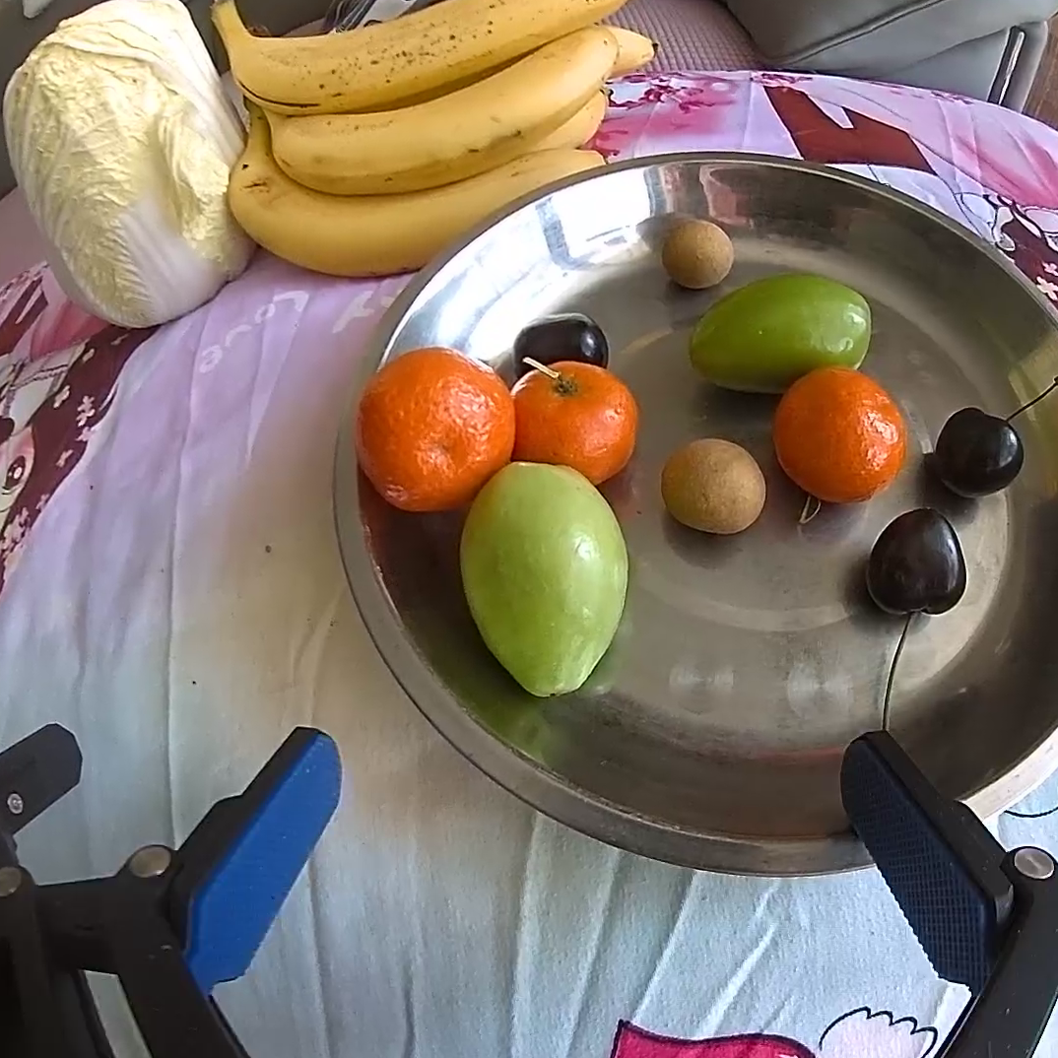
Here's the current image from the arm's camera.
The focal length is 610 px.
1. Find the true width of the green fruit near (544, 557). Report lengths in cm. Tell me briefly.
About 3.8 cm across.
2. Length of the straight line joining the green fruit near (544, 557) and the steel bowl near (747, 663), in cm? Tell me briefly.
Estimated: 6.1 cm.
